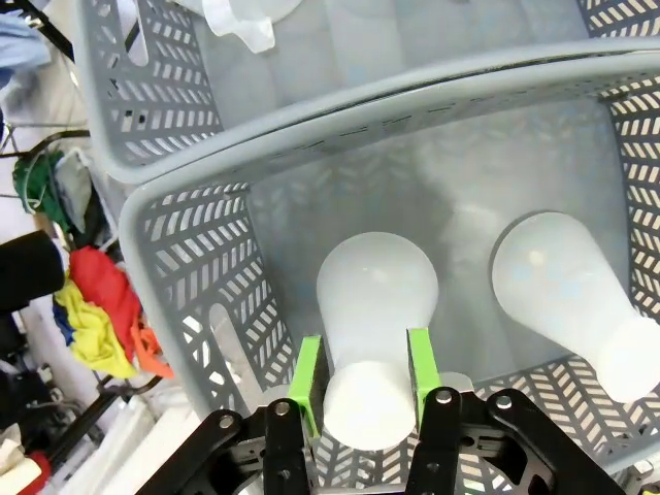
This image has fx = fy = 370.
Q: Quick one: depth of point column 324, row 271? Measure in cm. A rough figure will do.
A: 25 cm
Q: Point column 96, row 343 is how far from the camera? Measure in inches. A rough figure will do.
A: 44 in
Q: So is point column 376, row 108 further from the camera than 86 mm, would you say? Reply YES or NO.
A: YES
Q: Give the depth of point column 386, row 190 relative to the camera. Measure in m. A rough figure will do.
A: 0.25 m
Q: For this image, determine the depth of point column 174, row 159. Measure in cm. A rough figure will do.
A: 13 cm
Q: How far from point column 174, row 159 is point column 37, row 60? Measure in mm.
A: 1685 mm
